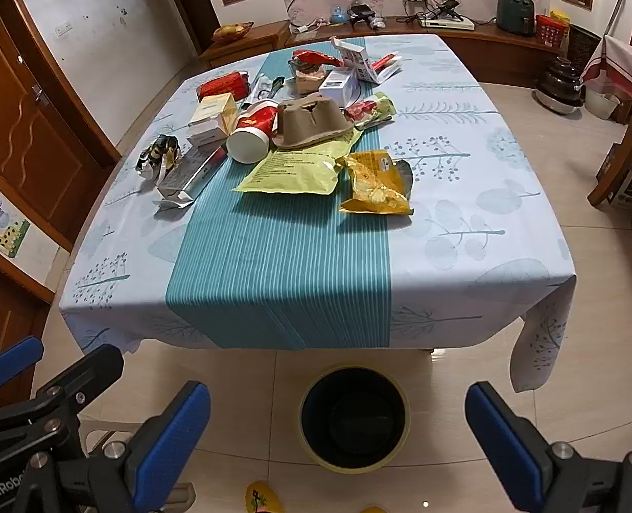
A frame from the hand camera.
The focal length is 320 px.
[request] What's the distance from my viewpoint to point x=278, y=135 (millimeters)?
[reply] approx. 355 millimeters
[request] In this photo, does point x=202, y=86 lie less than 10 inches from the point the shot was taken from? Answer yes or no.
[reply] no
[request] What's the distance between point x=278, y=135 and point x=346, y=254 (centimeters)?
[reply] approx. 17.9 centimeters
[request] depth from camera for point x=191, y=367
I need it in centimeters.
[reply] approx. 95.2 centimeters
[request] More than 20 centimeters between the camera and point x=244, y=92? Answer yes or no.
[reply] yes
